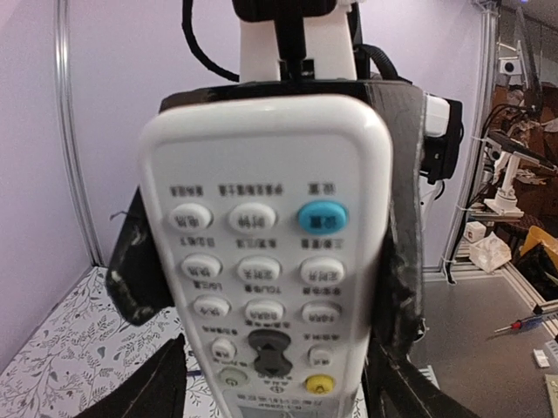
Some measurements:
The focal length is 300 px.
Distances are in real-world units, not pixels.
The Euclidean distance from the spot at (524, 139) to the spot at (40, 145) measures 175.5 inches.
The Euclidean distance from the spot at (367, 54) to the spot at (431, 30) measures 20.1 inches.
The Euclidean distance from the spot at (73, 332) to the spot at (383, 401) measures 26.9 inches.
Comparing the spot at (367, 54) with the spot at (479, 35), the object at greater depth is the spot at (479, 35).
